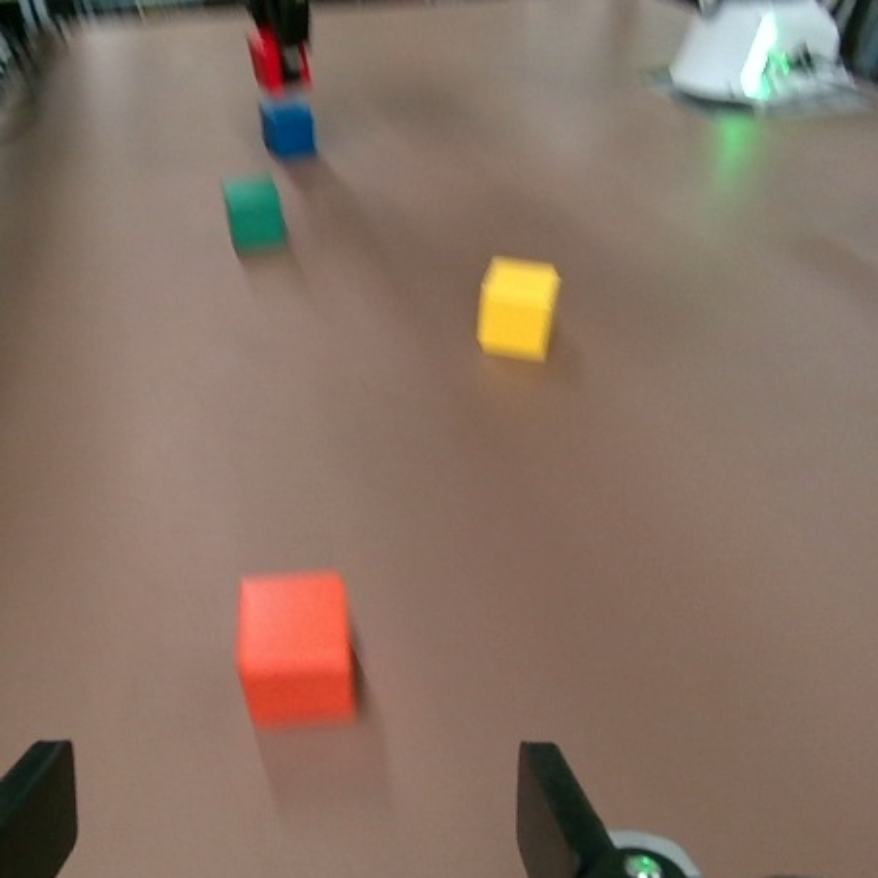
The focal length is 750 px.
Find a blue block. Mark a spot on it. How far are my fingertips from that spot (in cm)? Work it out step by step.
Where the fingertips would meet: pixel (300, 756), depth ~ 16.4 cm
Blue block: pixel (287, 121), depth ~ 88.5 cm
Ahead = object depth - fingertip depth = 88.5 - 16.4 = 72.1 cm
Right of the fingertips ~ -6.0 cm
Down from the fingertips ~ -47.9 cm
Distance = sqrt(ahead**2 + right**2 + down**2) = sqrt(72.1**2 + (-6.0)**2 + (-47.9)**2) = 86.8 cm
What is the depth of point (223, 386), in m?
0.57
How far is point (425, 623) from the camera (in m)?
0.41
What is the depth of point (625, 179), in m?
0.83
